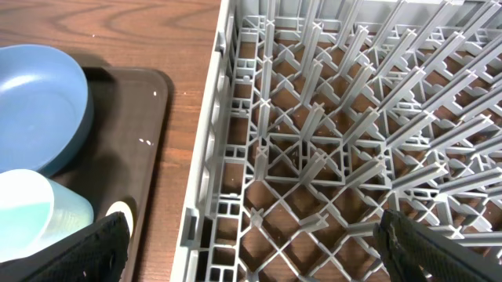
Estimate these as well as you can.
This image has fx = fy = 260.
Q: How far does the TCP still need to travel forward to reach the level of the dark brown tray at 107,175? [mm]
A: To be level with the dark brown tray, the gripper must still advance 195 mm.
Q: How far is the light blue cup at 39,214 from the end effector fingertips? [mm]
A: From the end effector fingertips to the light blue cup at 39,214 it is 284 mm.
Q: lateral offset of the dark brown tray from the end effector's fingertips. [mm]
A: The lateral offset of the dark brown tray from the gripper fingertips is 177 mm to the left.
